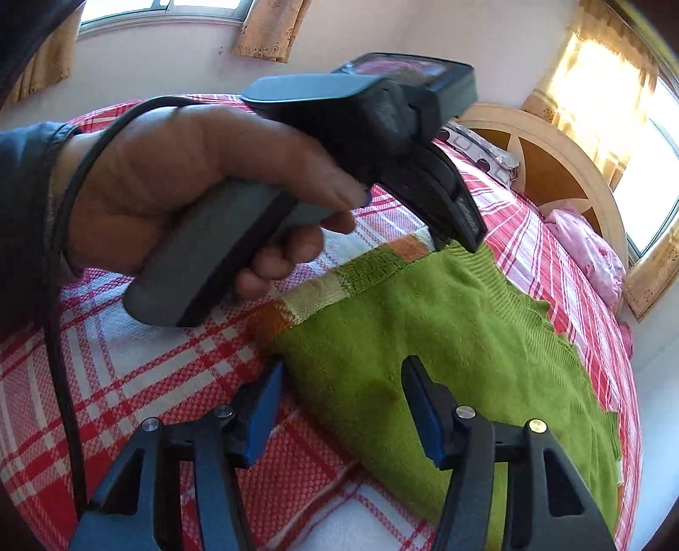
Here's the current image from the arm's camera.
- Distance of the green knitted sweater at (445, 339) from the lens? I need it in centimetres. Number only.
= 14.4
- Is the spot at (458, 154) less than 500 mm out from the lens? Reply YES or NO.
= NO
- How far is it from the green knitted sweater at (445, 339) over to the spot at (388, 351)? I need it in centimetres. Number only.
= 4.1
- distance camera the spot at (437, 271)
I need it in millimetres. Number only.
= 186
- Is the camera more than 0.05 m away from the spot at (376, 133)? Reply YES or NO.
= YES
